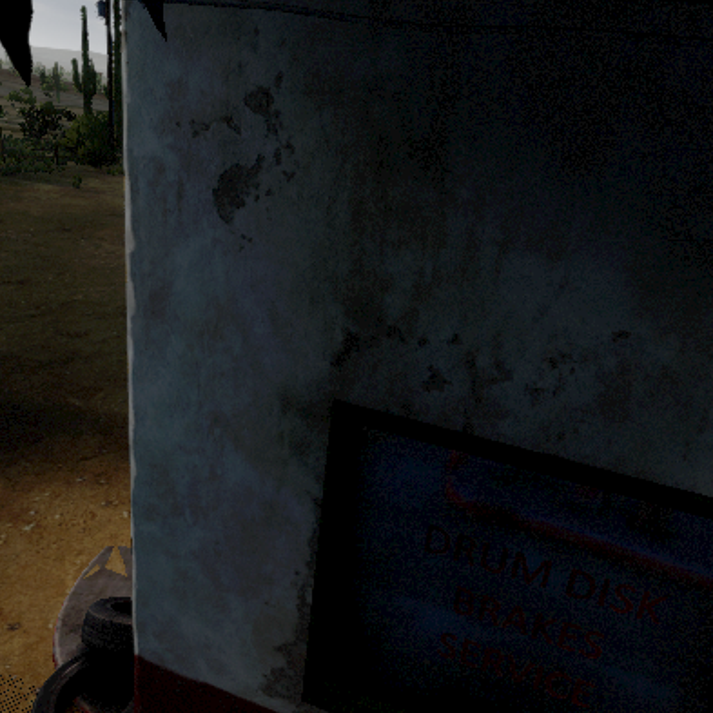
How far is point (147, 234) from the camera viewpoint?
2371 millimetres

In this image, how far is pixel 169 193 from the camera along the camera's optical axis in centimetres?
227

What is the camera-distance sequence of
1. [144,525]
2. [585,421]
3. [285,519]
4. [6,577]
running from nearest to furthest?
[585,421]
[285,519]
[144,525]
[6,577]

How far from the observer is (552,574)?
89.9 inches

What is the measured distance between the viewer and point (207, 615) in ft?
9.74

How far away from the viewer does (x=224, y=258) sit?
7.48ft

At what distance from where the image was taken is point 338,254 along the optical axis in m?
2.11

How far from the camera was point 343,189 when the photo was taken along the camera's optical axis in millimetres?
2017

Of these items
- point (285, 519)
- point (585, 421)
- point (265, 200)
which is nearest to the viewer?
point (585, 421)

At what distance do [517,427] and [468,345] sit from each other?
347 mm

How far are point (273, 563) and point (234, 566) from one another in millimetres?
214

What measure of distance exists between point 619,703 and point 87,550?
4.19 meters

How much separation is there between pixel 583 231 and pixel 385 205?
0.66 meters

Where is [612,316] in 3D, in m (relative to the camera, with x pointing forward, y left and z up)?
(1.84, -0.84, 0.13)

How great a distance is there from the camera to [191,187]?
2229 millimetres

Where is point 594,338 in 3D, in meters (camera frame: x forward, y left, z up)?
(1.88, -0.79, 0.06)

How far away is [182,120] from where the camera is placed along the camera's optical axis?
2.15 m

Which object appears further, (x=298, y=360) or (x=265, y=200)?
(x=298, y=360)

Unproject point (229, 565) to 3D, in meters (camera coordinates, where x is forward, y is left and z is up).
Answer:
(2.81, 0.58, -0.96)

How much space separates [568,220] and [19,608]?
183 inches

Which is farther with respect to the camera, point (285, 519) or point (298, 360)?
point (285, 519)

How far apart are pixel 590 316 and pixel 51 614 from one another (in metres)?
4.37
